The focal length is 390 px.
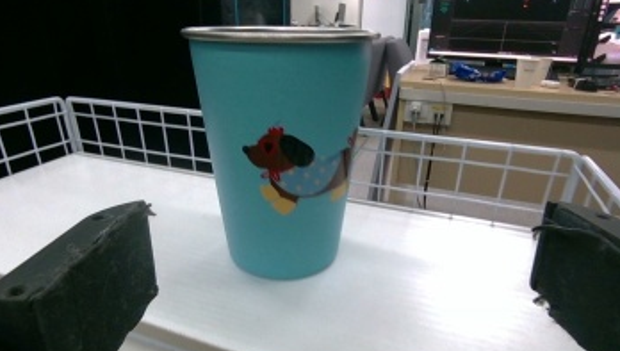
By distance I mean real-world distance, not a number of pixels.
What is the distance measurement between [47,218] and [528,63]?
1.56m

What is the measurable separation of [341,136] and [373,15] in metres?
5.08

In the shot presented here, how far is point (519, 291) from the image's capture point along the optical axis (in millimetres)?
185

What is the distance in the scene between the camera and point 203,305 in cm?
17.2

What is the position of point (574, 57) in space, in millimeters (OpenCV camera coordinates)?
(1110, -493, 1631)

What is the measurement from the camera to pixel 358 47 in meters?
0.15

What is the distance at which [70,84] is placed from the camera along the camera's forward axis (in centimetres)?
127.9

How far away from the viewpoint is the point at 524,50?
1.68 m

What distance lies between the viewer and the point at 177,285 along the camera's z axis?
184mm

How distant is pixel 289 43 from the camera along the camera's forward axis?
0.14m

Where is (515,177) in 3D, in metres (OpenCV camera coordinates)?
(0.780, 0.007, 1.462)

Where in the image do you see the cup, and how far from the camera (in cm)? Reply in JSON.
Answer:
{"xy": [280, 145], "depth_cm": 15.5}

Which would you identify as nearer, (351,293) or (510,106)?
(351,293)

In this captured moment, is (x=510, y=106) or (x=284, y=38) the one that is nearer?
(x=284, y=38)

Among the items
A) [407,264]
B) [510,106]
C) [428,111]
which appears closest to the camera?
[407,264]

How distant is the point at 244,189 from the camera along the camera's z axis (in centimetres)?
16.9

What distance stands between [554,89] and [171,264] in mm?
1537

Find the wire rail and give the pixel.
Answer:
(465, 166)

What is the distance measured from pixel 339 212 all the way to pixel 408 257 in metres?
0.05
